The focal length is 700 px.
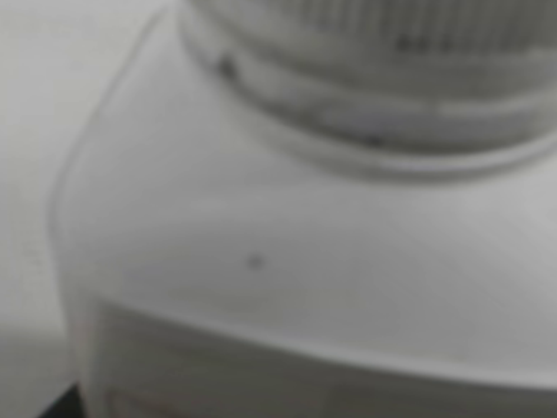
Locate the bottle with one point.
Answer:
(355, 282)

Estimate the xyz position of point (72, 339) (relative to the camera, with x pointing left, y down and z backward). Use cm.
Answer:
(4.9, 3.1, -17.0)

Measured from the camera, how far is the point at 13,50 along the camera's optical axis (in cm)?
24.5

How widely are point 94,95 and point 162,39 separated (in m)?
0.045

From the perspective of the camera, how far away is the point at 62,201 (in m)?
0.199

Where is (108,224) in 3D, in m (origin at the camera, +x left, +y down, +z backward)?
(0.045, 0.004, -0.189)

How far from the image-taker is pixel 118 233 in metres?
0.186

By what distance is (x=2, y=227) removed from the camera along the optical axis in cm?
18.6

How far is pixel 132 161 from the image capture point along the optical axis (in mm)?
210

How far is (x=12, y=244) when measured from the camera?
182 mm

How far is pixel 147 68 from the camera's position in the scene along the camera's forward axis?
251 mm

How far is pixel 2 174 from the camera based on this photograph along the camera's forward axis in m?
0.200
